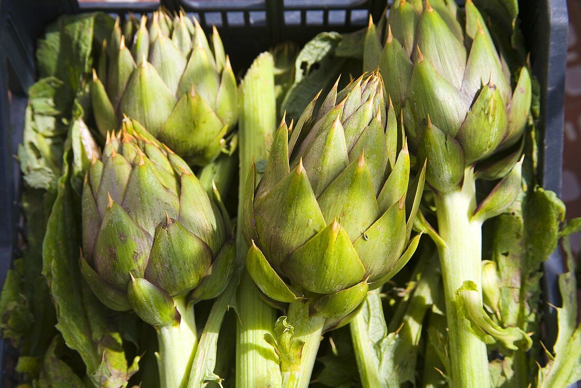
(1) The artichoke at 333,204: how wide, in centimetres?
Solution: 7.7 cm
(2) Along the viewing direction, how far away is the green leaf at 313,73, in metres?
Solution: 0.514 m
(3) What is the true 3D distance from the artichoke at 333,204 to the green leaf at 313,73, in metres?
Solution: 0.150 m
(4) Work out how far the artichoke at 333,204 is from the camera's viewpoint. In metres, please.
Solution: 0.386 m
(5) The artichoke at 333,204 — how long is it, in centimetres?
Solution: 11.2 cm
